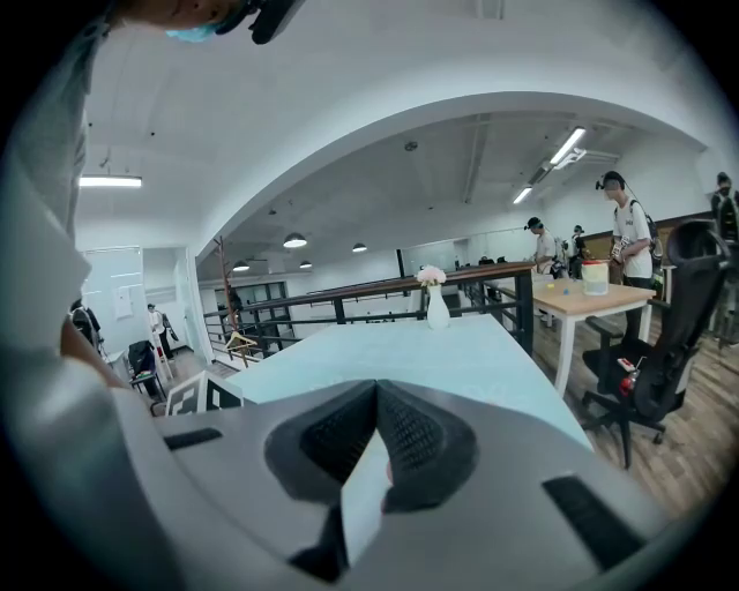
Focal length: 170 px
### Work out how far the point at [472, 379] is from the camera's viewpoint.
37 cm

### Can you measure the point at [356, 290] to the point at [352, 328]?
30 cm

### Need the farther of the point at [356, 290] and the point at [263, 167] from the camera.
the point at [263, 167]

